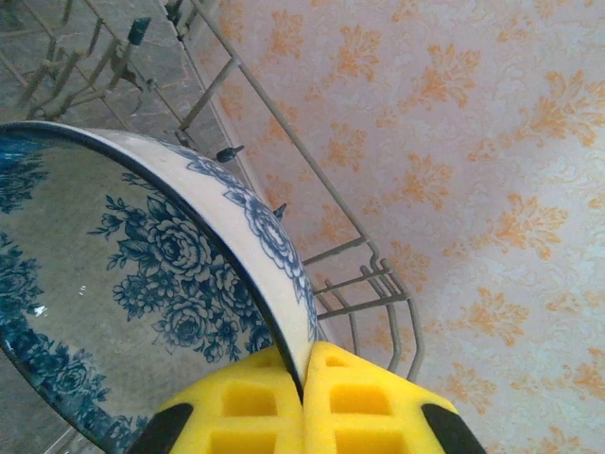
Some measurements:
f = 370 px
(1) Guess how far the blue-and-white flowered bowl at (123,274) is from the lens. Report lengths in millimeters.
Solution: 140
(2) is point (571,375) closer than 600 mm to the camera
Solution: yes
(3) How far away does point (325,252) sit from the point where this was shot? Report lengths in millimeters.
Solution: 458
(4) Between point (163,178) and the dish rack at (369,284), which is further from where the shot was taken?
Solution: dish rack at (369,284)
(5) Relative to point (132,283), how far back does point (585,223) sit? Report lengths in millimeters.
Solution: 139
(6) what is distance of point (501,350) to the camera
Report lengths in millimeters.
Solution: 351
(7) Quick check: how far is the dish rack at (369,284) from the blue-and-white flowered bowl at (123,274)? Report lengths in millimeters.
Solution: 328
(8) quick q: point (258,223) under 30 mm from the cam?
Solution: no
